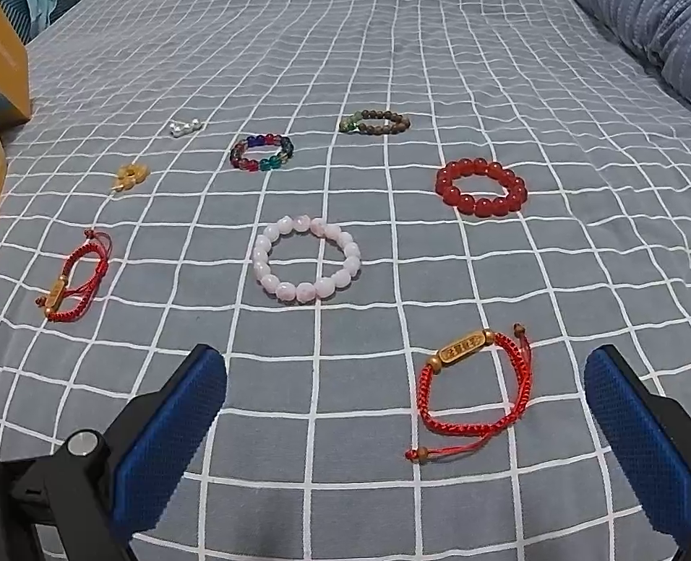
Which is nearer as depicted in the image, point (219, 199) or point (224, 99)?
point (219, 199)

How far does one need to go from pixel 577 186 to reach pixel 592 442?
0.228 meters

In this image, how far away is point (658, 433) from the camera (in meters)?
0.067

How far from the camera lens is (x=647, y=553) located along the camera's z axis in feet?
0.477

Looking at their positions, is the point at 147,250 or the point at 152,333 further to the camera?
the point at 147,250

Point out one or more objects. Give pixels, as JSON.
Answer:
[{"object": "pink bead bracelet", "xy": [306, 258]}, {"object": "red bead bracelet", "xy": [482, 186]}]

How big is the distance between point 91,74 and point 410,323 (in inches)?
28.90

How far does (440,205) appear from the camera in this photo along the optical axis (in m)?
0.325

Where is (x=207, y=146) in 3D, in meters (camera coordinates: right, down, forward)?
(-0.137, -0.126, 0.404)

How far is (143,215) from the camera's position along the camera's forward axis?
1.077ft

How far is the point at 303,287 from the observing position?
0.264 meters

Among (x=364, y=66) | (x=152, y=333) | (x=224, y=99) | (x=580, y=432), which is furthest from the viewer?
(x=364, y=66)

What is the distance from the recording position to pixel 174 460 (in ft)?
0.280

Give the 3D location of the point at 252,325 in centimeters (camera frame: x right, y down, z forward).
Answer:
(-5.4, 2.7, 25.4)

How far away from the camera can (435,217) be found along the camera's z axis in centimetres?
31.4

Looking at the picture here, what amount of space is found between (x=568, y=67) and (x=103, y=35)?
1.006 metres

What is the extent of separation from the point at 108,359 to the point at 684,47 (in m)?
0.748

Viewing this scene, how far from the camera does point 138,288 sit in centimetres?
27.9
